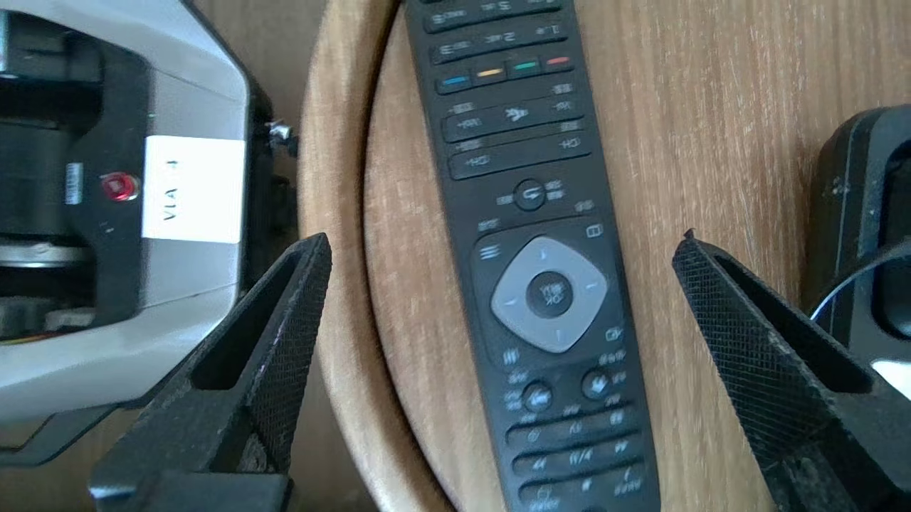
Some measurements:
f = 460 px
Could you figure out which of the label at column 194, row 166 and the black TV remote is farther away? Answer in JSON. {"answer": "label"}
How wide is the label at column 194, row 166, so I know how far to open the claw (m)? Answer in JSON. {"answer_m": 0.099}
